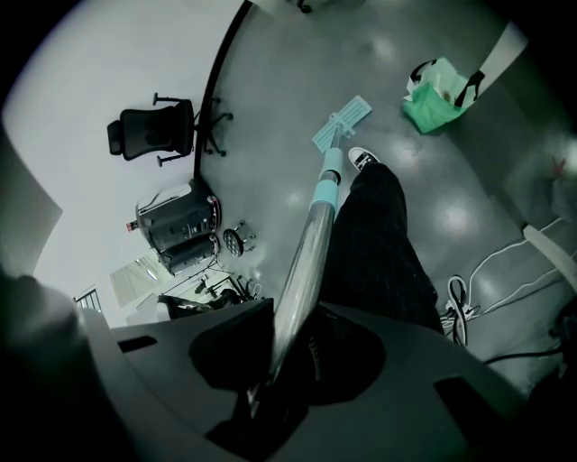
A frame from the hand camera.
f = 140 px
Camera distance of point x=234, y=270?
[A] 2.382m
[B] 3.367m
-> [A]
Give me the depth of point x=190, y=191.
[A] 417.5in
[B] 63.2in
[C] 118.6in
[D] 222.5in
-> [B]
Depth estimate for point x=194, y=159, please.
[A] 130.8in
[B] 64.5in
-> [B]
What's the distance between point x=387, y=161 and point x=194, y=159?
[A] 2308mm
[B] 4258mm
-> [A]
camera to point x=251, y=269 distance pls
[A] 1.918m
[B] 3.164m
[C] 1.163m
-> [A]
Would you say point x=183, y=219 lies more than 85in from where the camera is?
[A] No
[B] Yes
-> [A]
